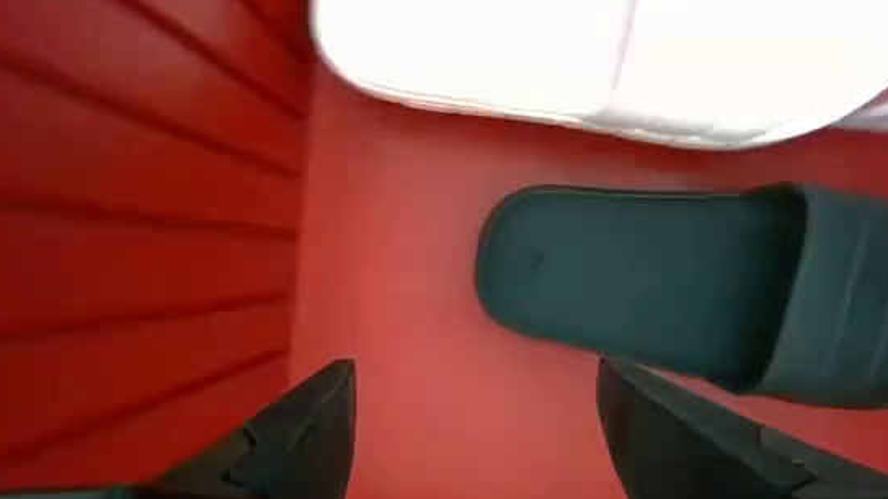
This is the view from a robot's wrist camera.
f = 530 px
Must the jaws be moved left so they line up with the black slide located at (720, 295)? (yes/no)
No.
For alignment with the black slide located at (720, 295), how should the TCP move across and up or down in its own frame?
0.115 m to the right, 0.027 m down.
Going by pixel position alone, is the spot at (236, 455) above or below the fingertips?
Below.
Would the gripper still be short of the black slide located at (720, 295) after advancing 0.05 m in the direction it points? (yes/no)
Yes.
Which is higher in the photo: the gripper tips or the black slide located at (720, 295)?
The black slide located at (720, 295).
